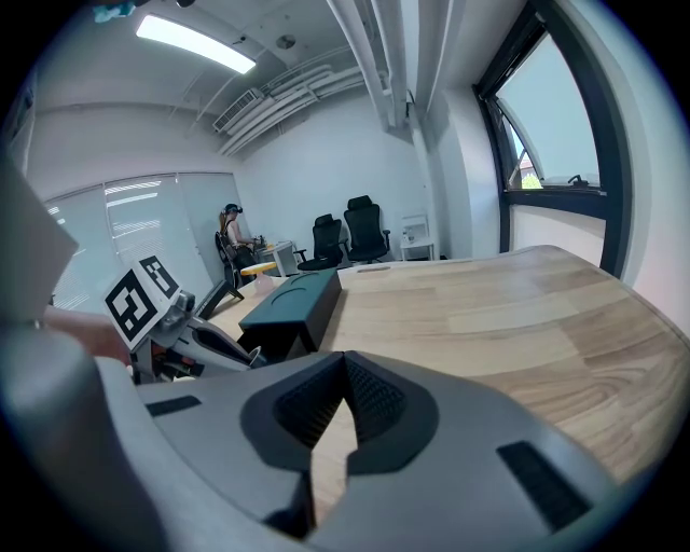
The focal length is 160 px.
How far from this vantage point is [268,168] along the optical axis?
2491 millimetres

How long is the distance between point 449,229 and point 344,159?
5.831 ft

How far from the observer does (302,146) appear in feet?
7.244

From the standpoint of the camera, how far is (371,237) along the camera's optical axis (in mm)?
2327

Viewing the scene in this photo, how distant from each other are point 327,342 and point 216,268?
291.1 centimetres

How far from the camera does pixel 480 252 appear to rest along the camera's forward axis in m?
1.130

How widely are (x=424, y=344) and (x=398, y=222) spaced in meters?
2.331

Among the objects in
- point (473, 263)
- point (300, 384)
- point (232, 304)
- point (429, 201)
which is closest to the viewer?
point (300, 384)

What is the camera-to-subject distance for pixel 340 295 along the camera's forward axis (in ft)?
1.460

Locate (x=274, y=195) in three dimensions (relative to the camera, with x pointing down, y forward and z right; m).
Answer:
(-1.390, 2.645, -1.275)

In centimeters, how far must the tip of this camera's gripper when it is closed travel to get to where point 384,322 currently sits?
20.7

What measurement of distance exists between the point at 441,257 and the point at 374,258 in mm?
1128

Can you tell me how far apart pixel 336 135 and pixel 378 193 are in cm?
111.9

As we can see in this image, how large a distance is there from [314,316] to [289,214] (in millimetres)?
2821

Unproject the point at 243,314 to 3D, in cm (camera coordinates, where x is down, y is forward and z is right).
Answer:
(13.9, 48.3, -33.9)

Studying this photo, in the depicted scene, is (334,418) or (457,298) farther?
(457,298)

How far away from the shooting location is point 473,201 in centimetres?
100.8

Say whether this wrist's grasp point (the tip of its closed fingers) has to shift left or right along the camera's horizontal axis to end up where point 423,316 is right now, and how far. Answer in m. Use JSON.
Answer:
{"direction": "right", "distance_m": 0.150}

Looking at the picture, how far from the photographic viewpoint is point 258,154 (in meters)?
2.447

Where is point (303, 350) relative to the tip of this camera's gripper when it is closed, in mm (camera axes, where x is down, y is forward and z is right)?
(75, 141, -61)

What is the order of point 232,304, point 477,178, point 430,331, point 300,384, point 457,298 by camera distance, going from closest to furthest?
point 300,384 → point 430,331 → point 457,298 → point 232,304 → point 477,178

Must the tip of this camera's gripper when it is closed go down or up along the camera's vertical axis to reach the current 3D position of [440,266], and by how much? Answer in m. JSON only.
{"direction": "up", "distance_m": 0.071}

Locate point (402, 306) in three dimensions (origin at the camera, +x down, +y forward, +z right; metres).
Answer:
(0.071, 0.324, 0.119)

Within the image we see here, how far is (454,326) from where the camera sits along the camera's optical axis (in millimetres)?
231

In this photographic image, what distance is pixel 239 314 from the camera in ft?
1.606

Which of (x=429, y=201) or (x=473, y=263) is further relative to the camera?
(x=429, y=201)

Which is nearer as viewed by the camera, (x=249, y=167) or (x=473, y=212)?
(x=473, y=212)
